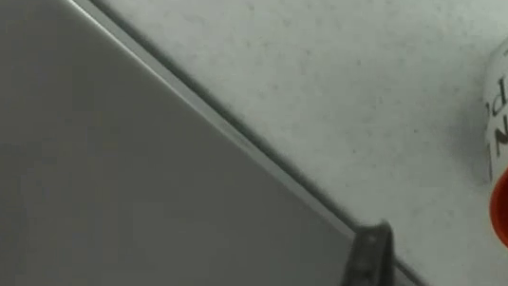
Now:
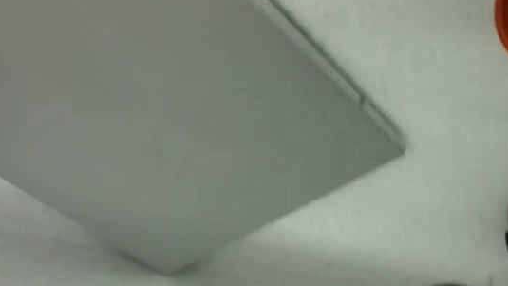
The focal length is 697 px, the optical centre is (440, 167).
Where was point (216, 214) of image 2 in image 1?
out of view
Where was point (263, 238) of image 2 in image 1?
out of view
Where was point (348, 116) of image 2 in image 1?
hidden
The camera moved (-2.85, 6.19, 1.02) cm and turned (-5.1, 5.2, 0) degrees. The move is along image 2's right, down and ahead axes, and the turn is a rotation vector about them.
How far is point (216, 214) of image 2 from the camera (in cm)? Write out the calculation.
Match in image 1: out of view, so can't triangulate
Depth ≈ 49.9 cm
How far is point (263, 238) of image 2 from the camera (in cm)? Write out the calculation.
Match in image 1: out of view, so can't triangulate
Depth ≈ 54.1 cm
